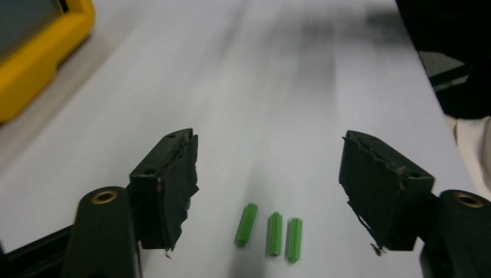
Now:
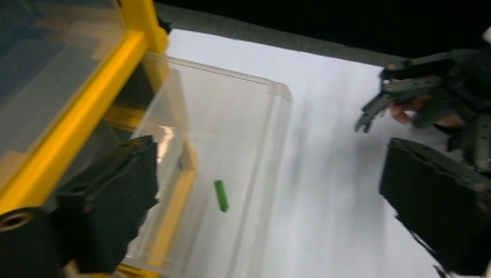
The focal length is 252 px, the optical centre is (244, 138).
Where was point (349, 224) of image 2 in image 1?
[290, 88]
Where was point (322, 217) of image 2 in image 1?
[256, 80]
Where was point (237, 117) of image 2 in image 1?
out of view
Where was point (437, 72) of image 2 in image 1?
out of view
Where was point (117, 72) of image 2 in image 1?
out of view
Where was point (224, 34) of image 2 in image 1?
hidden
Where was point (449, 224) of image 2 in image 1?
on the gripper
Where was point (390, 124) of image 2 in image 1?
[343, 16]
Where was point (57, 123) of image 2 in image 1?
out of view
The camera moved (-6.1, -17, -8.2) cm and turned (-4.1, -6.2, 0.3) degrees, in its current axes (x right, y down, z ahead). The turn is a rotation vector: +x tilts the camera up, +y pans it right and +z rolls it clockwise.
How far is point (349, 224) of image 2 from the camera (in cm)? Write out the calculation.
In image 1: (290, 88)
Lens distortion: small
Corrected for the turn = (290, 88) rotated by (4.1, 6.2, -0.3) degrees = (320, 67)
Parallax in y = 67 - 224 = -157 px
Pixels from centre = 67 - 138 = -71 px
Depth = (focal length * move down - pixels from centre * move ahead) / parallax = (252 * (-17) - (-71) * (-8.2)) / (-157) = (-4284 - 582.2) / (-157) = -4866.2 / (-157) = 31.0 cm
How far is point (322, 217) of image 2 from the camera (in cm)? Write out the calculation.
In image 1: (256, 80)
Lens distortion: small
Corrected for the turn = (256, 80) rotated by (4.1, 6.2, -0.3) degrees = (284, 60)
Parallax in y = 60 - 217 = -157 px
Pixels from centre = 60 - 138 = -78 px
Depth = (focal length * move down - pixels from centre * move ahead) / parallax = (252 * (-17) - (-78) * (-8.2)) / (-157) = (-4284 - 639.6) / (-157) = -4923.6 / (-157) = 31.4 cm
